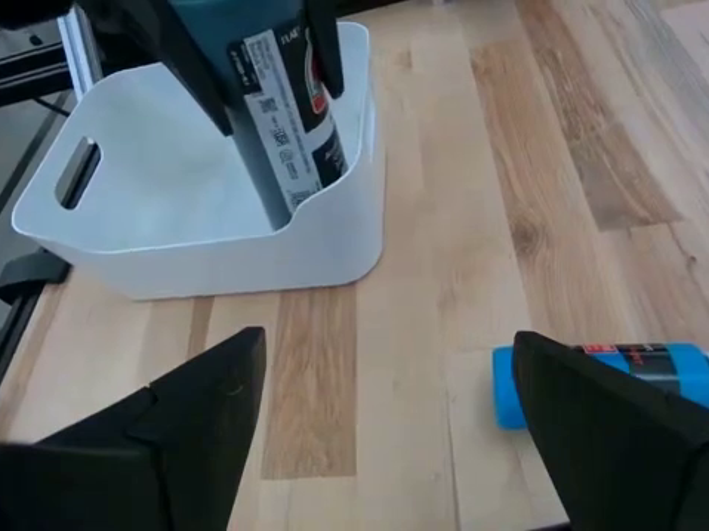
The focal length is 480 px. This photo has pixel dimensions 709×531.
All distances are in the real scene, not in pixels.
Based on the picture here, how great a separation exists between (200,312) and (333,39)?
17.7 cm

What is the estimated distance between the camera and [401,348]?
0.799ft

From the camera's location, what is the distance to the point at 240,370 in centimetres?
8.7

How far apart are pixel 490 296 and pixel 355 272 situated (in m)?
0.07

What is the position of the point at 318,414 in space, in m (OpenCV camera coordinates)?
(-0.017, 0.073, 0.235)

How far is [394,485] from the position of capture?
208mm

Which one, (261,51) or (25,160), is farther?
(25,160)

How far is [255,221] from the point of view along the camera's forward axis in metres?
0.32

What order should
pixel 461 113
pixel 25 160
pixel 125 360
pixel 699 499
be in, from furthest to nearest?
pixel 25 160 > pixel 461 113 > pixel 125 360 > pixel 699 499

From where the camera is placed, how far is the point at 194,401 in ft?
0.23

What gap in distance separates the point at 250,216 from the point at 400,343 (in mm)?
139

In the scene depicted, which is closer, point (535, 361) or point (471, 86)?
point (535, 361)

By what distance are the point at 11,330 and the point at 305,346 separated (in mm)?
217

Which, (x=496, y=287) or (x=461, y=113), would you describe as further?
(x=461, y=113)

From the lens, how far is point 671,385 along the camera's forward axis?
176 mm

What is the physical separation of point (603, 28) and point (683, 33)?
49mm

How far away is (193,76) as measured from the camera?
171mm

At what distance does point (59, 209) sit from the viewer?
0.28 meters

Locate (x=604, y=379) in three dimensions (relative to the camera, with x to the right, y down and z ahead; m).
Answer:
(0.041, 0.019, 0.080)

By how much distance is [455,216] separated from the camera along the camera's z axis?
11.12 inches

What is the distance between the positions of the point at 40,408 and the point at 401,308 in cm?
22.0

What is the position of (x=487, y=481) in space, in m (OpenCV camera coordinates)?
(0.055, 0.090, 0.200)

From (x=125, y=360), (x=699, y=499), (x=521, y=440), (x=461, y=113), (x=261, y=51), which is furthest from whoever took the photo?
(x=461, y=113)
